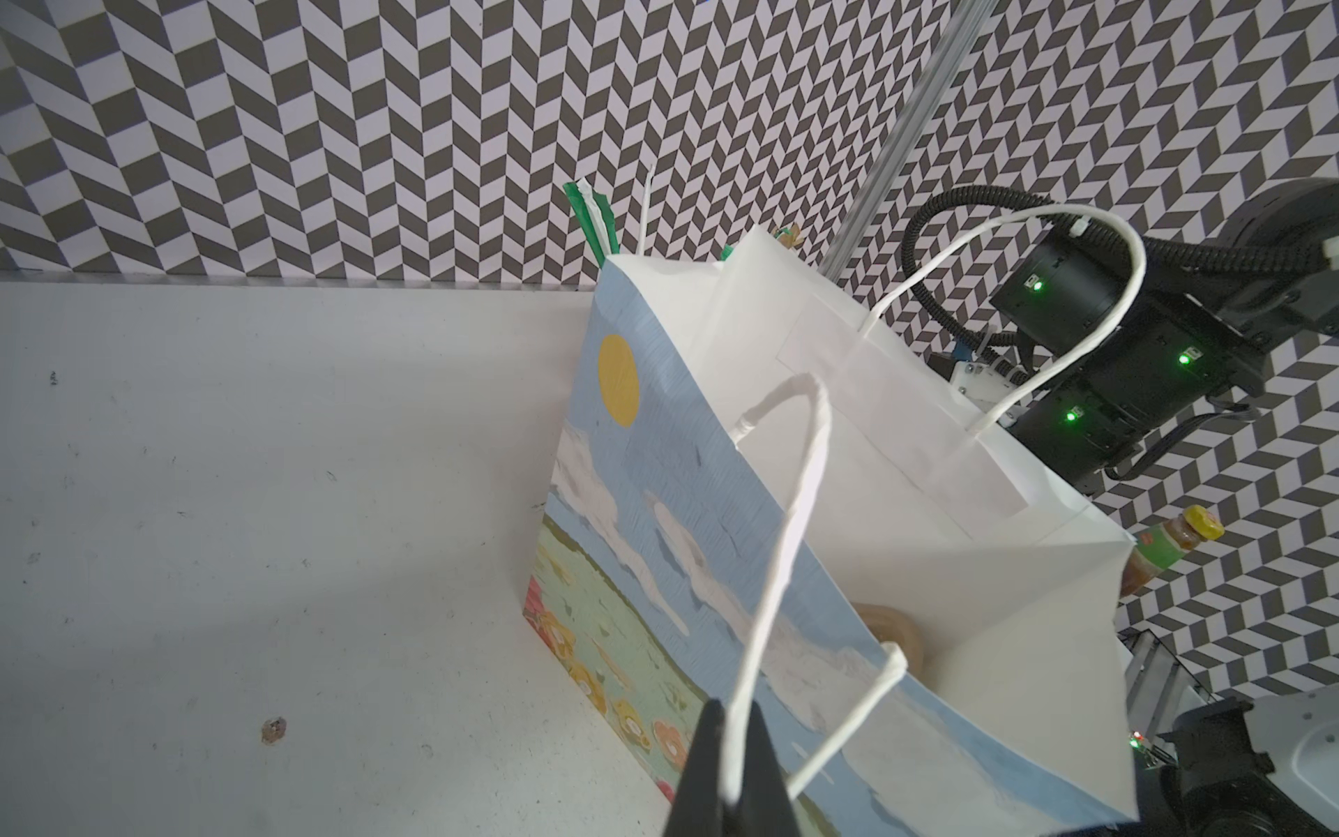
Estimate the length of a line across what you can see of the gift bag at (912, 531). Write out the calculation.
Physical span ~ 29.7 cm
Endpoints: (539, 539), (1118, 528)
Apparent span = sqrt((1118 - 539)**2 + (539 - 528)**2) = 579 px
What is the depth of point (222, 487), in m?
0.317
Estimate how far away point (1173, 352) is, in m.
0.258
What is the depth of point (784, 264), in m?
0.247
